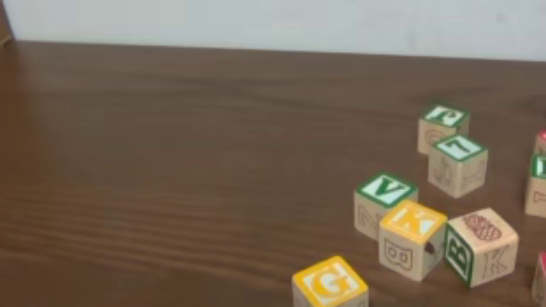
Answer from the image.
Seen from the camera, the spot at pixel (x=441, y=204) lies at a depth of 38.3 centimetres.
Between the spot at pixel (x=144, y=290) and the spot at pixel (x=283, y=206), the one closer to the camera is the spot at pixel (x=144, y=290).
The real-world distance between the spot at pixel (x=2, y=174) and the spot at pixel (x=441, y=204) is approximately 33.9 centimetres.
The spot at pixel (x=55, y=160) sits 48.3 centimetres from the camera.
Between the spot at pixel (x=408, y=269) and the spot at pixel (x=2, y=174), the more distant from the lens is the spot at pixel (x=2, y=174).
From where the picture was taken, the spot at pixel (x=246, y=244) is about 36.9 centimetres away.
